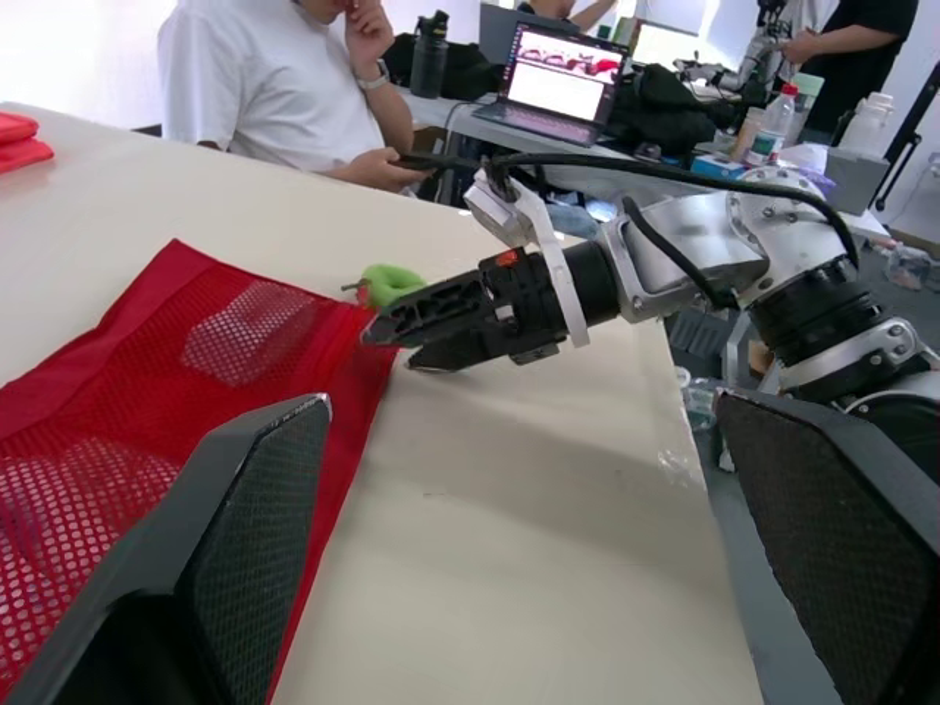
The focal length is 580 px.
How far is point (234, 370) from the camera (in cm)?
31.7
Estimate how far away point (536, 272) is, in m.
0.31
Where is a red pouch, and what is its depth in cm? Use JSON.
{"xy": [207, 341], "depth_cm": 33.1}
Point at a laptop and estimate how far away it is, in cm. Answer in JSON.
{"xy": [563, 77], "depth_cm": 151.2}
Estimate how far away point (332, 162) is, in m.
1.06
